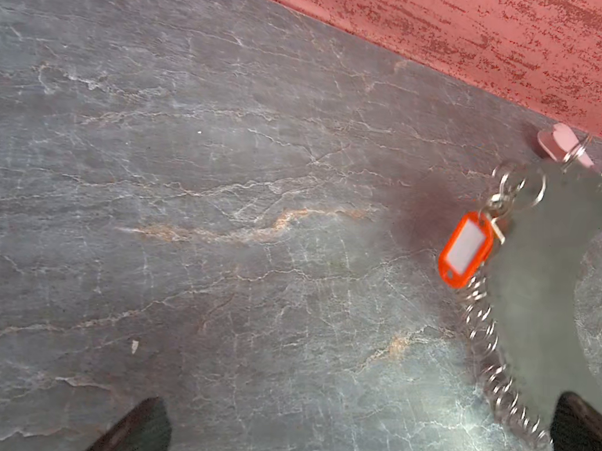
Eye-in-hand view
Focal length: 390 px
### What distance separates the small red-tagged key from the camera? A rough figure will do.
9 inches

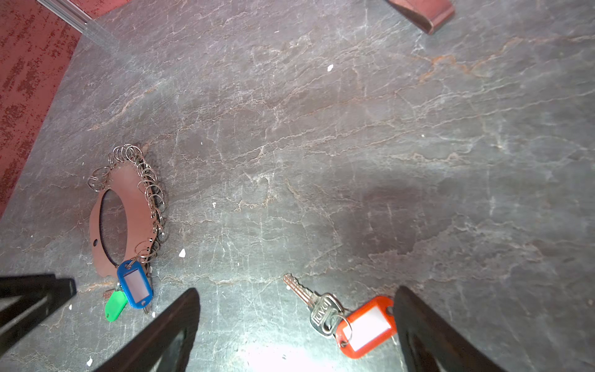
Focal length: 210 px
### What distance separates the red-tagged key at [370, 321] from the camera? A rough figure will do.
6 inches

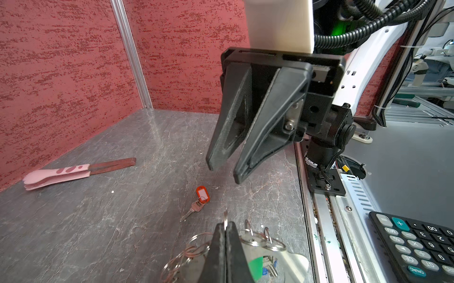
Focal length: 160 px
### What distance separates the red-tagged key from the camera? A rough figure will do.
14 inches

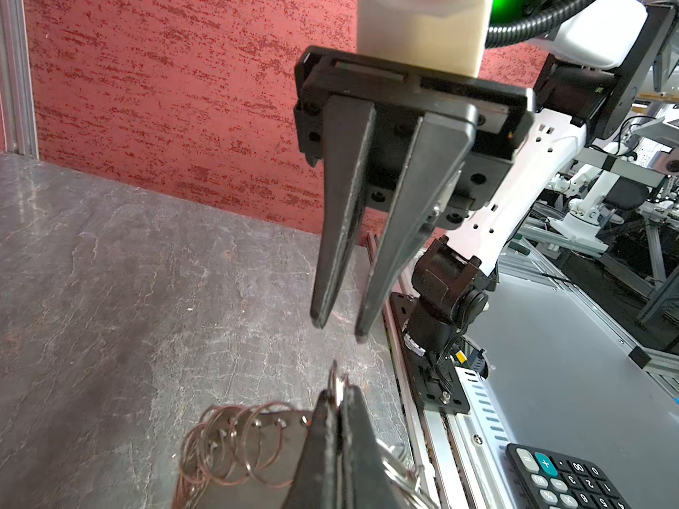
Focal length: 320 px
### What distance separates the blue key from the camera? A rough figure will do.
14 inches

